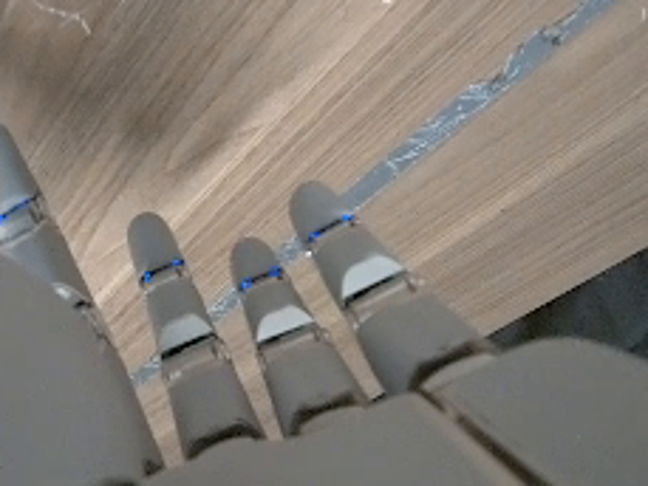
Say how far pixel <502, 309> is from pixel <49, 24>.
[1] 41.3cm [2] 27.1cm [3] 17.8cm
Answer:
[1] 41.3cm
Of pixel <131, 196> and pixel <456, 187>, which has the smaller depth?
[1] pixel <456, 187> [2] pixel <131, 196>
Answer:
[2] pixel <131, 196>
So which is further, pixel <157, 173> or pixel <49, 24>?
[1] pixel <49, 24> [2] pixel <157, 173>
Answer:
[2] pixel <157, 173>
Depth to pixel <643, 193>, please.
[1] 64.1cm [2] 44.3cm [3] 30.6cm
Answer:
[2] 44.3cm
More than 40cm between the camera and pixel <502, 309>?
[1] Yes [2] No
Answer:
[1] Yes
How far is pixel <131, 196> from pixel <635, 196>?
[1] 30.5cm [2] 57.4cm
Answer:
[1] 30.5cm
What's the depth to pixel <635, 196>?
[1] 44.1cm [2] 77.0cm
Answer:
[1] 44.1cm
